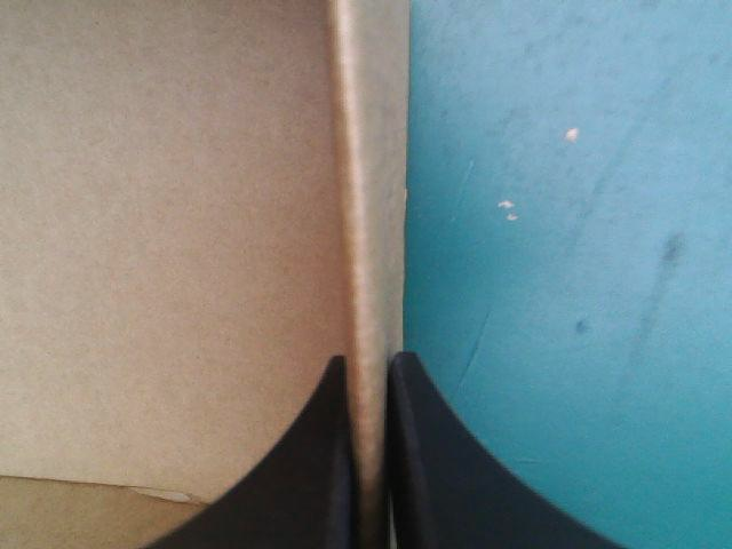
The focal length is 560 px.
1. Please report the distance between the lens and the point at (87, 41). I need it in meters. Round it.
It's roughly 0.18 meters from the lens.
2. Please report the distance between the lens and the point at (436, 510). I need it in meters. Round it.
It's roughly 0.07 meters from the lens.
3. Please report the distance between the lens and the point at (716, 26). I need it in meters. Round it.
It's roughly 0.17 meters from the lens.
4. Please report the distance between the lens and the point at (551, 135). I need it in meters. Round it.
It's roughly 0.18 meters from the lens.
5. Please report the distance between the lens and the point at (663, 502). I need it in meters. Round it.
It's roughly 0.21 meters from the lens.
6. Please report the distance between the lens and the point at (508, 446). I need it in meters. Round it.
It's roughly 0.21 meters from the lens.
